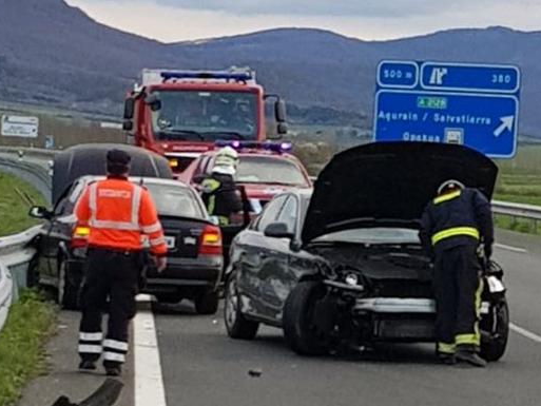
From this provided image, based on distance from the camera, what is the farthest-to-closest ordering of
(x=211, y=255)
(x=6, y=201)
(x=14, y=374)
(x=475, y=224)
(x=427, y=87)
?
(x=6, y=201) → (x=427, y=87) → (x=211, y=255) → (x=475, y=224) → (x=14, y=374)

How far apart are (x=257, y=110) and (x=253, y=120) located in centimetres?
21

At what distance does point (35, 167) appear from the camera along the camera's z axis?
4892cm

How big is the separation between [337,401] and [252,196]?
11980 mm

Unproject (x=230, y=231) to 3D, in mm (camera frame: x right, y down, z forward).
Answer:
(-482, 342, 21348)

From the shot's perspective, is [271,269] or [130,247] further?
[271,269]

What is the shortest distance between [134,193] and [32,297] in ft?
18.7

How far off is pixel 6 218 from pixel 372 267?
21694 mm

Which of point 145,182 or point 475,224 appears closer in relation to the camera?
point 475,224

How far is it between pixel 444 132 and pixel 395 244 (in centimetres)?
1816

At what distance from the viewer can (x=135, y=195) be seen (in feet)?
43.7

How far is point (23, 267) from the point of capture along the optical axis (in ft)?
63.2

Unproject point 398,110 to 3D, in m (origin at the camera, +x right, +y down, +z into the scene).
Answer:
(2.44, -1.77, 33.92)

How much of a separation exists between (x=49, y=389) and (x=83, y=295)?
4.11 ft

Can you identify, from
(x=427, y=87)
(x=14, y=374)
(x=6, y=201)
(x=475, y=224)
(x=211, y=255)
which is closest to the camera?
(x=14, y=374)

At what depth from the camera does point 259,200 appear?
78.6ft

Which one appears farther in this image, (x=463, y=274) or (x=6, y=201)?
(x=6, y=201)

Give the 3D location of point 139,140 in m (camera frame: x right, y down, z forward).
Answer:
(-2.27, -1.08, 30.86)

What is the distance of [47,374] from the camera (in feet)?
42.6

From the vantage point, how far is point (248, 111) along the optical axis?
1197 inches

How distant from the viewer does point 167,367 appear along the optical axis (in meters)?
13.7

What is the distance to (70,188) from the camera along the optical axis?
1973cm

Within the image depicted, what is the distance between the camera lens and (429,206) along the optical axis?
14921 millimetres
